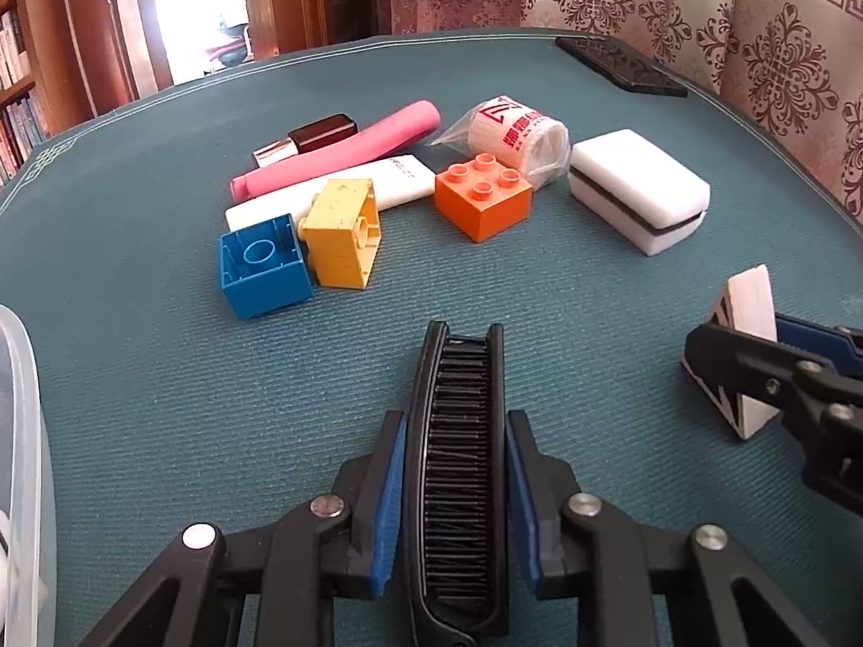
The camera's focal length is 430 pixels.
Would the camera flash's light be weaker by the time it reached the pink hair roller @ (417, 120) than at the blue toy brick @ (265, 275)?

yes

To correct an aim that landed on the pink hair roller when the blue toy brick @ (265, 275) was the target, which way in the image should it move, left or right?

left

To make space for a caption beside the blue toy brick @ (265, 275), away from the pink hair roller, should the image be padded on the left or right edge?

left

Switching sharp focus from the pink hair roller to the blue toy brick @ (265, 275), should the focus distance move nearer or farther?

nearer

